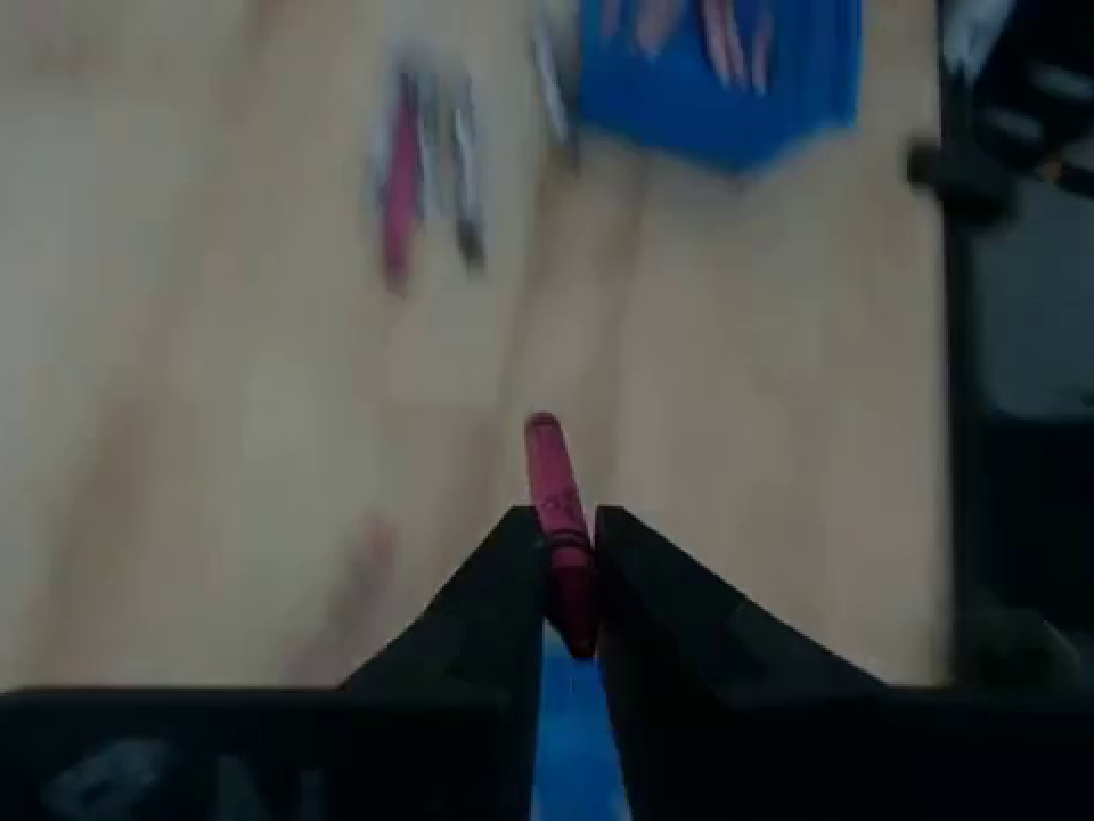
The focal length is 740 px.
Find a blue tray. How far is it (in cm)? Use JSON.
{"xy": [657, 101], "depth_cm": 29.7}
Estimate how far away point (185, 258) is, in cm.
27.6
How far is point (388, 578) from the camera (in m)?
0.26
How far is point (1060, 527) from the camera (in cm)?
32.7
